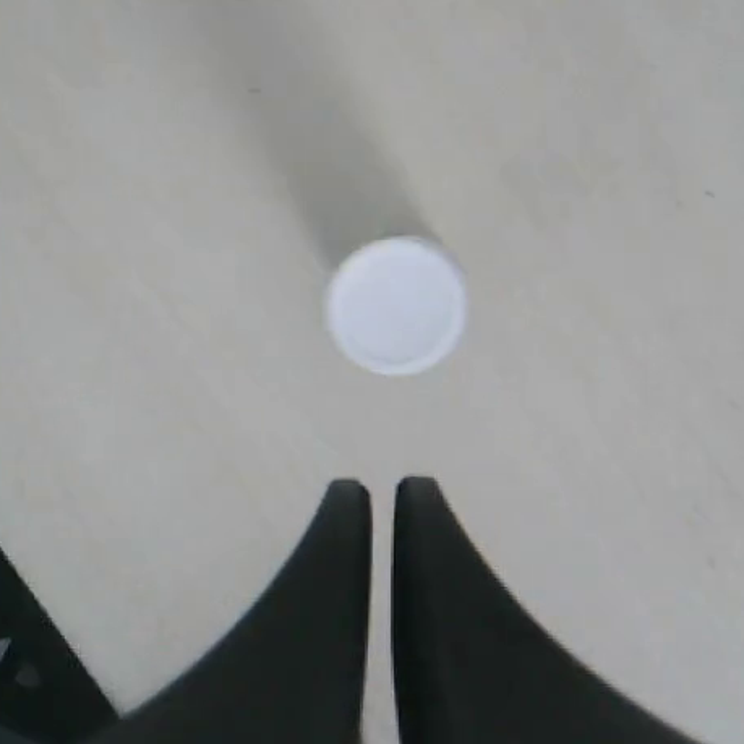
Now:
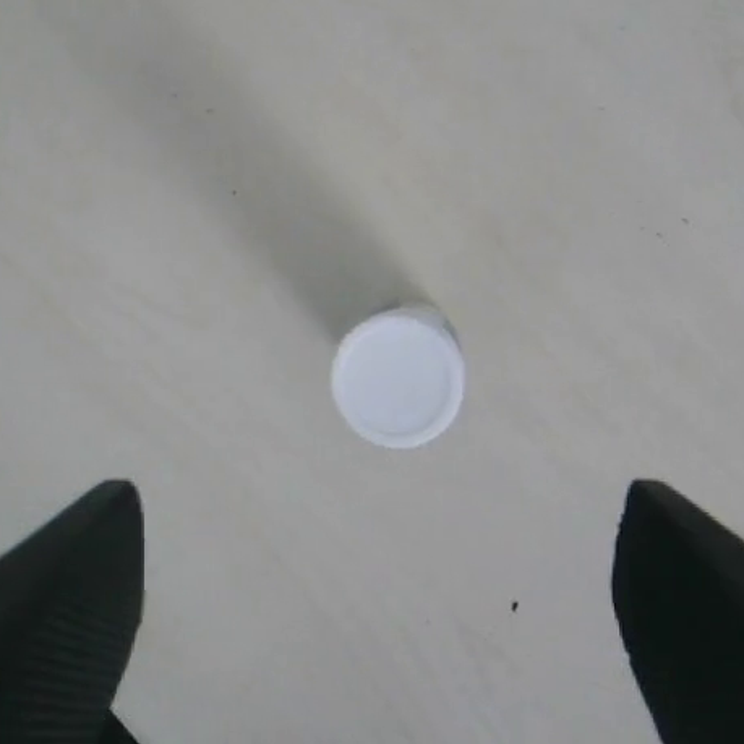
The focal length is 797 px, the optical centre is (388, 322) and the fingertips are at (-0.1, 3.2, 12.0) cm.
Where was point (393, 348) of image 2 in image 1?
[401, 274]
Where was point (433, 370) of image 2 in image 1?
[439, 302]
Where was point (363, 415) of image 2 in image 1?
[353, 335]
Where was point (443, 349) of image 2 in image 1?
[453, 282]
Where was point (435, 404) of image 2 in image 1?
[430, 337]
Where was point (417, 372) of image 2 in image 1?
[422, 301]
